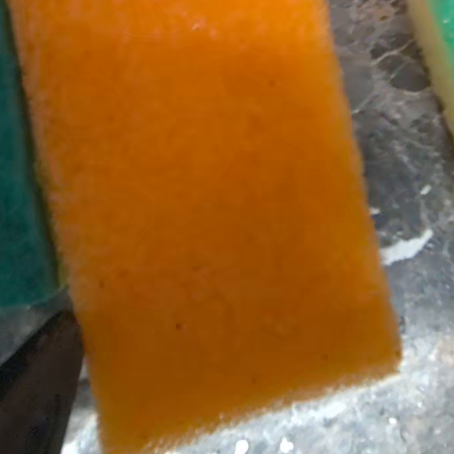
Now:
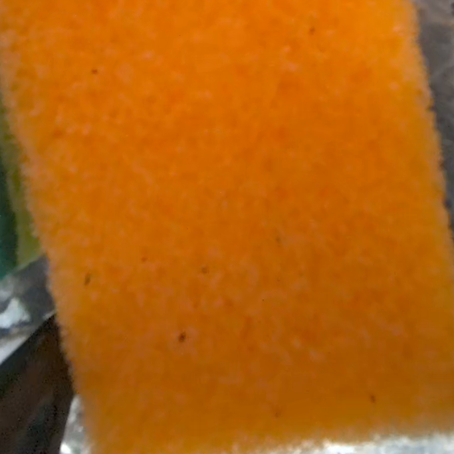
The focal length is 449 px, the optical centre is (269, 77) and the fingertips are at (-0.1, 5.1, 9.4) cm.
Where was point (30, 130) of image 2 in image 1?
[58, 165]
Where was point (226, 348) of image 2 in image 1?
[213, 331]
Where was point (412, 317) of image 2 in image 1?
[350, 290]
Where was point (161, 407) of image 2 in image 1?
[161, 387]
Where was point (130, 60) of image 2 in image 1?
[139, 109]
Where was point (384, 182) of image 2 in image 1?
[326, 189]
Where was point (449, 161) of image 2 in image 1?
[379, 166]
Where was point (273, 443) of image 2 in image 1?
[251, 407]
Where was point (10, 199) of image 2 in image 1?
[51, 227]
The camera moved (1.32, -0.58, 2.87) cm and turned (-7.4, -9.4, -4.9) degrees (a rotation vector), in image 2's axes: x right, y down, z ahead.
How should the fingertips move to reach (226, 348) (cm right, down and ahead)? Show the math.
Same point in image 1: (213, 331)
Lens distortion: small
Without the rotation = (213, 331) rotated by (7.4, 9.4, 4.9) degrees = (270, 255)
Disparity in y = 255 - 348 = -93 px
Pixels from centre = 255 - 77 = 178 px
Depth = (focal length * move down - pixels from centre * move ahead) / disparity = (449 * (-0.58) - 178 * 2.87) / (-93) = (-260.42 - 510.86) / (-93) = -771.28 / (-93) = 8.3 cm
Right of the camera ~ -0.8 cm
Down from the camera ~ 4.7 cm
From the fingertips = (right, down, depth) - fingertips = (-0.8, 4.7, 8.3) - (-0.1, 5.1, 9.4) = (-0.7, -0.4, -1.1) cm
Between the fingers? yes
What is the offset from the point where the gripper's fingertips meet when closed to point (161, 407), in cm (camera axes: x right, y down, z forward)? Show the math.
Same point in image 1: (161, 387)
Lens distortion: small
Without the rotation = (161, 387) rotated by (7.4, 9.4, 4.9) degrees = (221, 295)
Disparity in y = 295 - 407 = -112 px
Pixels from centre = 295 - 77 = 218 px
Depth = (focal length * move down - pixels from centre * move ahead) / disparity = (449 * (-0.58) - 218 * 2.87) / (-112) = (-260.42 - 625.66) / (-112) = -886.08 / (-112) = 7.9 cm
Right of the camera ~ -1.9 cm
Down from the camera ~ 5.5 cm
From the fingertips = (right, down, depth) - fingertips = (-1.9, 5.5, 7.9) - (-0.1, 5.1, 9.4) = (-1.8, 0.4, -1.5) cm
Between the fingers? yes
